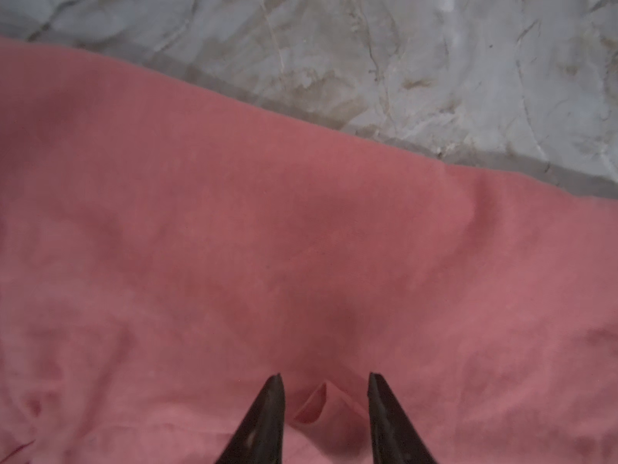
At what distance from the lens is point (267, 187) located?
0.357 feet

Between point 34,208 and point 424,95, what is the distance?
16.0 cm

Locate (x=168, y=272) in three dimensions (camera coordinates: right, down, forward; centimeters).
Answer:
(-5.6, 1.5, 10.8)

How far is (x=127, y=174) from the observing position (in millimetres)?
108

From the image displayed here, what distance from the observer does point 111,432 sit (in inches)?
4.23

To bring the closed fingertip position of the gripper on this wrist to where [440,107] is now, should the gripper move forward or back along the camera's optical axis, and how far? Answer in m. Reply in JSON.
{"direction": "forward", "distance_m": 0.020}

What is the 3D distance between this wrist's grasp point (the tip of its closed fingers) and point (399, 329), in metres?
0.039

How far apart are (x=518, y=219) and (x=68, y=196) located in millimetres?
177

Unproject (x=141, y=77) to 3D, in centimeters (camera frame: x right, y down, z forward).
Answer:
(-6.4, -5.6, 10.9)

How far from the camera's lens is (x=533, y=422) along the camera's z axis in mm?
102

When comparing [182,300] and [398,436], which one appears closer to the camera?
[398,436]

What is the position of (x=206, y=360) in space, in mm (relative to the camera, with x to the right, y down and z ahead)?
(-41, 49, 108)

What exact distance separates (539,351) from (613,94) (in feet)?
0.375

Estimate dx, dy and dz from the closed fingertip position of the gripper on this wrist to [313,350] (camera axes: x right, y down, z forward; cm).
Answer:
(-0.4, -0.8, 1.6)

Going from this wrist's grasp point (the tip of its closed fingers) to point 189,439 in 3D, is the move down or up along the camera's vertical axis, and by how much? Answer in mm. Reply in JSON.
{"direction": "down", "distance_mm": 26}

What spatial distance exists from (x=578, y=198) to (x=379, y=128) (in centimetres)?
9.2

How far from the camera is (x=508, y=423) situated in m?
0.102

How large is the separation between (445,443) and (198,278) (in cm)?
12.3

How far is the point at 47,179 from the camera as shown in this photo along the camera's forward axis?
10.6cm

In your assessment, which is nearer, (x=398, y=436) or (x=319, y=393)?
(x=398, y=436)

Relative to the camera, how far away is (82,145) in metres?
0.107

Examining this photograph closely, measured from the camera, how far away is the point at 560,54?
0.111 meters

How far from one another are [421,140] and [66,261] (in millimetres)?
150

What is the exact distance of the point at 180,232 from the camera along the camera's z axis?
0.354ft
